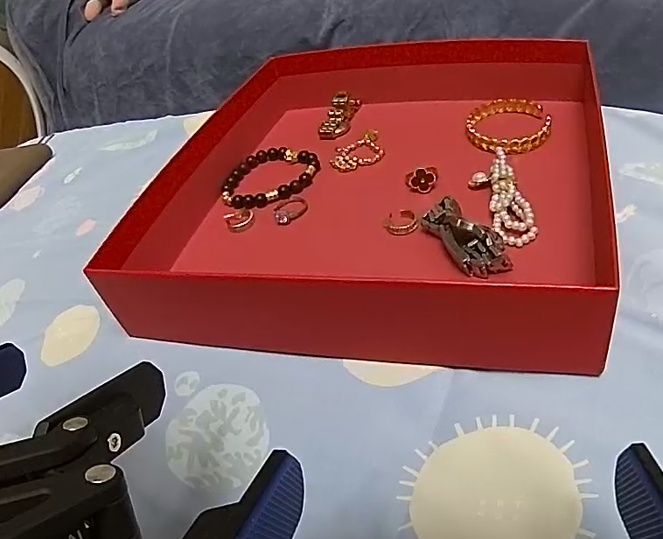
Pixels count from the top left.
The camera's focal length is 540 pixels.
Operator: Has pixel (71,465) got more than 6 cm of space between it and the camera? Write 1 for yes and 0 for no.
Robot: 1
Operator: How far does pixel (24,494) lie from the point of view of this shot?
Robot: 8.7 cm
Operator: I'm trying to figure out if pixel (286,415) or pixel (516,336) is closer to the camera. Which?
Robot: pixel (516,336)
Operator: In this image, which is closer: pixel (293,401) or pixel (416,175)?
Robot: pixel (293,401)
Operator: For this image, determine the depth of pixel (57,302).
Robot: 32.4 cm
